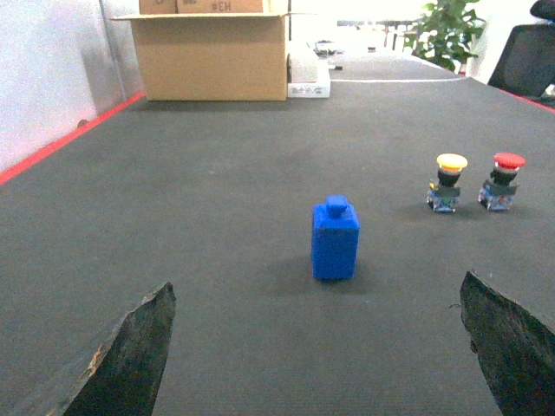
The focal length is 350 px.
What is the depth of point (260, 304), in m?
0.37
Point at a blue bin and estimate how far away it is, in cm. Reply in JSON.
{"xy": [336, 227], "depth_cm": 35.9}
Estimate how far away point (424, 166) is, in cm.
67.2
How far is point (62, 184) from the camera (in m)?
0.63
